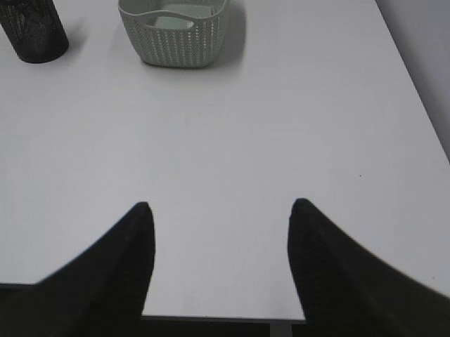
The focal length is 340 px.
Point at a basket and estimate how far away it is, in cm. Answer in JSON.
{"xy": [175, 31], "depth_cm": 45.6}
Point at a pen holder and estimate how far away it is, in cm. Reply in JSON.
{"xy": [31, 28], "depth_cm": 48.4}
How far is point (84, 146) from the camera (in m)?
0.421
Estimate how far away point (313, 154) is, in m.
0.417
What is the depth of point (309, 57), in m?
0.532
